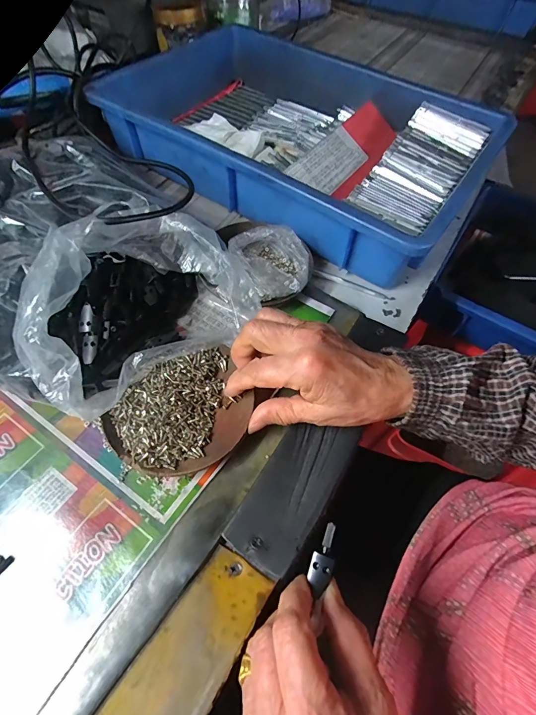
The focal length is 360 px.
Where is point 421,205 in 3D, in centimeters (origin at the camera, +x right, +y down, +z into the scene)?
(17.3, -17.1, 40.4)

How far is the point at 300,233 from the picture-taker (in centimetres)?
38.4

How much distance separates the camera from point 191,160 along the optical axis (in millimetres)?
403

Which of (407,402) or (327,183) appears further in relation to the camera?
(327,183)

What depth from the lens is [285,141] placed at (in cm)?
50.7

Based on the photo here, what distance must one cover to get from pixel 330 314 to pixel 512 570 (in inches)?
9.78

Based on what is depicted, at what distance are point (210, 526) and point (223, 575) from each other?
0.102 ft

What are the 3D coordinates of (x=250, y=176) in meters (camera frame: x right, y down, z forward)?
(-0.018, -0.182, 0.361)

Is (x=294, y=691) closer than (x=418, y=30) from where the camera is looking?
Yes

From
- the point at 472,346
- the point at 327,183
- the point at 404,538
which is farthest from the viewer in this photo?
the point at 404,538

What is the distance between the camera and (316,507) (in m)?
0.252

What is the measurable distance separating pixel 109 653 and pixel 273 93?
724mm

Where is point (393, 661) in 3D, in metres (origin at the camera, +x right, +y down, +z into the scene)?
(0.105, 0.254, 0.300)

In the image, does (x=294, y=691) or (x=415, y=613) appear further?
(x=415, y=613)

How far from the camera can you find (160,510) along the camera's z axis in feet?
0.830

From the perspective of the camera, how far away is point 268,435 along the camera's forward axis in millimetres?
288

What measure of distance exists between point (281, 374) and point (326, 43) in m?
0.833

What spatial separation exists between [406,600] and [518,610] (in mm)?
119

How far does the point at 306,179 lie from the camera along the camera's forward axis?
416mm

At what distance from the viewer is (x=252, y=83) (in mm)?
592

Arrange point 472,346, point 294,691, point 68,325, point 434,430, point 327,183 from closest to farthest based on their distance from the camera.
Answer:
point 294,691, point 434,430, point 68,325, point 327,183, point 472,346

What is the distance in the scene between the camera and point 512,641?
219 millimetres

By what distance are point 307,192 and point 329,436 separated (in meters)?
0.221
